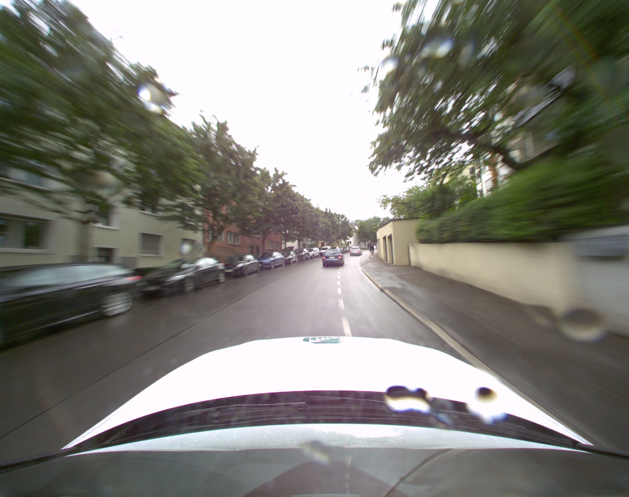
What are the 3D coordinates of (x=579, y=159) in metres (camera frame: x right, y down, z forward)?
(4.71, -1.56, 4.25)

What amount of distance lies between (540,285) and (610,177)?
210 cm

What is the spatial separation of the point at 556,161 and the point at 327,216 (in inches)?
1974

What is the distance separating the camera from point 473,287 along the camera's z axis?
7.12m

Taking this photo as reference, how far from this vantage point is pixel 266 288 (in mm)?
9174

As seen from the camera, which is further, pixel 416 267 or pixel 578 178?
pixel 416 267

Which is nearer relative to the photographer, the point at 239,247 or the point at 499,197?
the point at 499,197

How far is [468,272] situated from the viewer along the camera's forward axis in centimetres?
761

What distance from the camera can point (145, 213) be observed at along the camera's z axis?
15.6m

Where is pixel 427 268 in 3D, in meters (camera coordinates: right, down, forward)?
(5.39, 1.05, 11.62)

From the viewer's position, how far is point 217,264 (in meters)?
11.6

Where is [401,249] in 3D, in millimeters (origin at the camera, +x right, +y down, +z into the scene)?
(5734, 189, 16395)

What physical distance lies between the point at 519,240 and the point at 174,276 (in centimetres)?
1072

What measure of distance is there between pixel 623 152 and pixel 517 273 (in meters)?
2.65

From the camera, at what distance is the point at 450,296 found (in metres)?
6.20

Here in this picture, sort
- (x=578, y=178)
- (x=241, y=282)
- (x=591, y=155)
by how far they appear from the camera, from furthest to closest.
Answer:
(x=241, y=282) → (x=591, y=155) → (x=578, y=178)

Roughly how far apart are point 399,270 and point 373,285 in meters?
3.85

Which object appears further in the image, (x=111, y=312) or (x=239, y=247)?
(x=239, y=247)

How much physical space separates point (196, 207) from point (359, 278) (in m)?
13.3

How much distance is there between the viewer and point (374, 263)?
19994 millimetres

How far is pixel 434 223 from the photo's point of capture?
9.75 meters

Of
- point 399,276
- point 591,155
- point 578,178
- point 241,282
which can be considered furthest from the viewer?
point 241,282

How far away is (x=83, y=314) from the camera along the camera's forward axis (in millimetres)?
5251
